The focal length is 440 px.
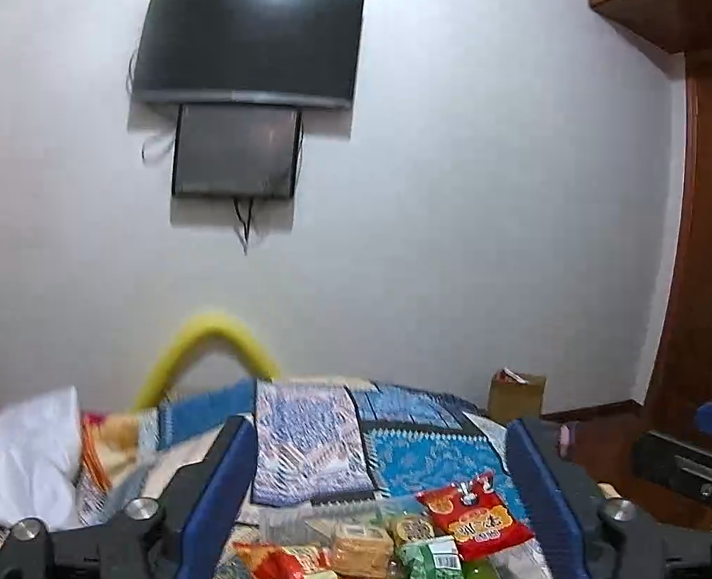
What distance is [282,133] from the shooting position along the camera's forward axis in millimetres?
1276

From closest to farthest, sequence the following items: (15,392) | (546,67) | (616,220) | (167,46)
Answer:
(167,46) → (15,392) → (546,67) → (616,220)

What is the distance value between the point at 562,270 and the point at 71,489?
184.2cm

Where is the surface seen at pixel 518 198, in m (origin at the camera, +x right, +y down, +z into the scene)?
(0.628, -0.360, 1.583)

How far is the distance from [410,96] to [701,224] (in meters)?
1.508

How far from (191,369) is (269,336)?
0.990 feet

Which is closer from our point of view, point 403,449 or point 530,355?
point 403,449

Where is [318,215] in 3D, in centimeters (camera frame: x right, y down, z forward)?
(-12.6, -24.4, 143.0)

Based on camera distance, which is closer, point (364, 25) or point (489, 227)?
point (364, 25)

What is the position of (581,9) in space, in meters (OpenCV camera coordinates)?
(0.985, -1.283, 1.464)

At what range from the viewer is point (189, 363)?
140.8 centimetres

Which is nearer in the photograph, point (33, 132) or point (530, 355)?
point (33, 132)

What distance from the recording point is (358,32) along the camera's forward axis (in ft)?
4.131

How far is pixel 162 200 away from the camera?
130.2 centimetres

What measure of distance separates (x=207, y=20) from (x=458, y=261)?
122.9cm

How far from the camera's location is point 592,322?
1.808 meters

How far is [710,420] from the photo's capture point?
0.543 feet

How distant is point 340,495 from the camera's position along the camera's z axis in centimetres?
51.5

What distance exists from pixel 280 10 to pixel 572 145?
1.256 metres

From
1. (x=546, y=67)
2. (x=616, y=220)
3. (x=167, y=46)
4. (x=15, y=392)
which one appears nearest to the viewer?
(x=167, y=46)

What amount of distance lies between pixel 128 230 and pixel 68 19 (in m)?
0.850

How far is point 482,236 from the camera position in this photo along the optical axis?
1579 mm

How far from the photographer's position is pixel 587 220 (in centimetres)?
168.1
